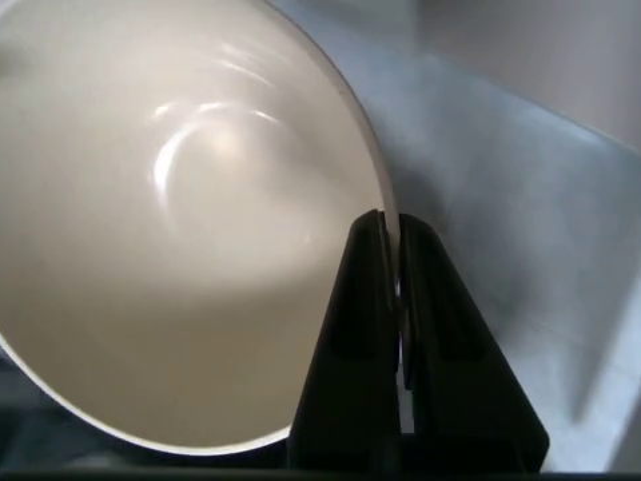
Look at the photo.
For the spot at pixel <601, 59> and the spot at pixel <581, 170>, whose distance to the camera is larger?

The spot at pixel <581, 170>

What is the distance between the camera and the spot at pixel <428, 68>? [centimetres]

60.4 cm

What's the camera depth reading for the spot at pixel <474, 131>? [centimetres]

59.5 cm

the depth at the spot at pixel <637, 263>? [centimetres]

55.7 cm

